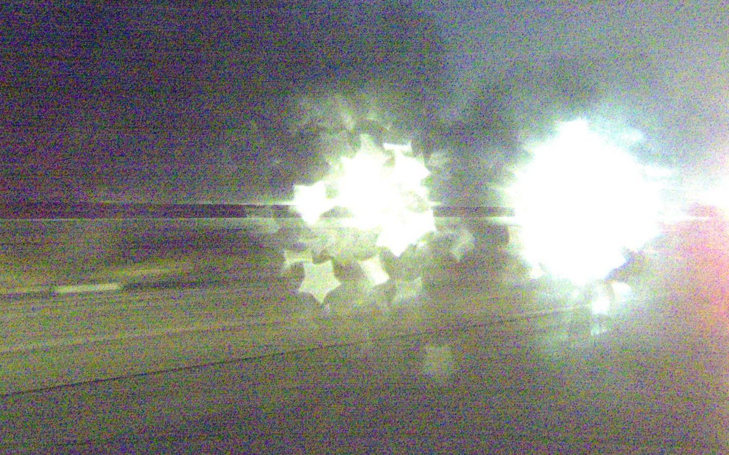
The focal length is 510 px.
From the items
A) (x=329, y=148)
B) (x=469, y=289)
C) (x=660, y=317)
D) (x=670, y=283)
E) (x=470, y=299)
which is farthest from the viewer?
(x=329, y=148)

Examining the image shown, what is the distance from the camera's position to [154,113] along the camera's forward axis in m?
33.4

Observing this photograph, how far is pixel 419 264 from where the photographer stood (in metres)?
11.4

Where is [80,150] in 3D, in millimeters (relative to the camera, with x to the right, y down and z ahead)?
(-15869, -4155, 28177)

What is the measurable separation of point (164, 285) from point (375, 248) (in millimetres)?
4614

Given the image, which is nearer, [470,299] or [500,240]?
[470,299]

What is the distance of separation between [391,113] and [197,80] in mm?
25621

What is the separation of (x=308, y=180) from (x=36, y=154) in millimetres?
19649

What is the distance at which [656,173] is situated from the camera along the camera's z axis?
3208 cm

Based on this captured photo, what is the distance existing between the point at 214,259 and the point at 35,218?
12.4 feet

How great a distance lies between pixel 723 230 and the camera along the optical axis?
2044cm

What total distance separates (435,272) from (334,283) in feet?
7.78

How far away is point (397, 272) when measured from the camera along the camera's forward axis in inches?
389

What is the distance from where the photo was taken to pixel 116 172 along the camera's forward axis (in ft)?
97.3

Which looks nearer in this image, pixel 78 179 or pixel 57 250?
pixel 57 250

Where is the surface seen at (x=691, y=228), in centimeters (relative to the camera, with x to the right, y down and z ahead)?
(1273, 3, 1978)

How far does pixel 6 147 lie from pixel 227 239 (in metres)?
26.9

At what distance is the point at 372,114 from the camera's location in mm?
53203

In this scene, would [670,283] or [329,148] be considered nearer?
[670,283]

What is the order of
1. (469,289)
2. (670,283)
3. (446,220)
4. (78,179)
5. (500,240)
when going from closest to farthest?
(469,289)
(670,283)
(446,220)
(500,240)
(78,179)

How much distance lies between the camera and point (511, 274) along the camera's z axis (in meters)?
9.97

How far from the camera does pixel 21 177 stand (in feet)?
84.5

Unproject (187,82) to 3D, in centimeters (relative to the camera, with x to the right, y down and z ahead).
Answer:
(-1126, -884, 3181)
